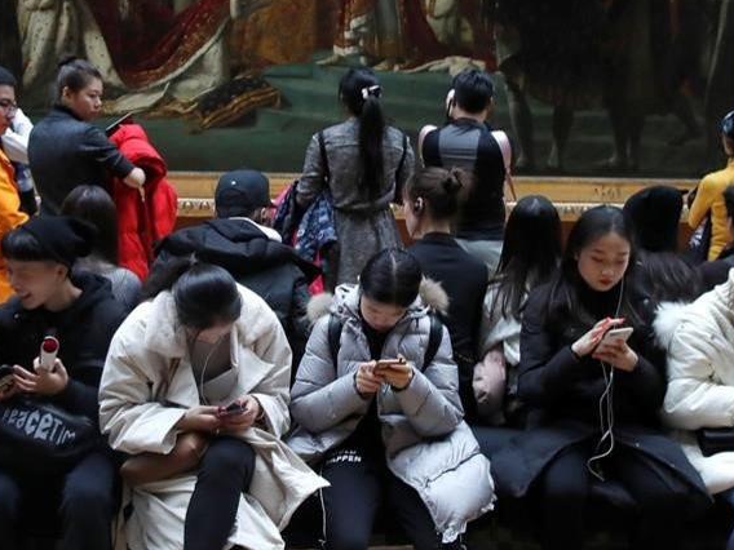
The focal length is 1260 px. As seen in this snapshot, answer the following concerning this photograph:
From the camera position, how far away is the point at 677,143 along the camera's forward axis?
1048 centimetres

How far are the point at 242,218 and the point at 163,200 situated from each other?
4.60ft

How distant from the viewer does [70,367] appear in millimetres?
4120

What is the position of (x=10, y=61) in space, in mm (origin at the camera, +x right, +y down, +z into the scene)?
(-2888, -1733, 10003)

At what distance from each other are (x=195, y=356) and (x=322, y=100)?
646 cm

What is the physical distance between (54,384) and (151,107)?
6521 mm

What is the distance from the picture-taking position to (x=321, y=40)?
33.7 feet

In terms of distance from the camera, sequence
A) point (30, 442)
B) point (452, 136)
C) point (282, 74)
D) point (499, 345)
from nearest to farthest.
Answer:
point (30, 442)
point (499, 345)
point (452, 136)
point (282, 74)

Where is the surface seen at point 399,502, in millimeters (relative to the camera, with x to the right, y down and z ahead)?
(106, 748, 4176)

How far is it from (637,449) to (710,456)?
0.85ft

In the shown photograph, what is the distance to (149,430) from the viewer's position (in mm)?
3883

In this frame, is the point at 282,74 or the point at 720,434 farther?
the point at 282,74

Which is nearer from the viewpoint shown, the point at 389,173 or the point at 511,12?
the point at 389,173

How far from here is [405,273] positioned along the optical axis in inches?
160

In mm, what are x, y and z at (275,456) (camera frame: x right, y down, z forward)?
(-294, 582, 4054)

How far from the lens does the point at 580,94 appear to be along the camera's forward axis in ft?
34.1

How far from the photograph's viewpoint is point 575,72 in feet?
34.0

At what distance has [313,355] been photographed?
4.24 m

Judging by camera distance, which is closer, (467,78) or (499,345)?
(499,345)

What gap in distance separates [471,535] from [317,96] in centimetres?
639

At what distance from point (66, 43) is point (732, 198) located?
6.47 metres

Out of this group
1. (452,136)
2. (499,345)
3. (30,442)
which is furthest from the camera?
(452,136)

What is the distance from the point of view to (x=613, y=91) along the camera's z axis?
10.4m
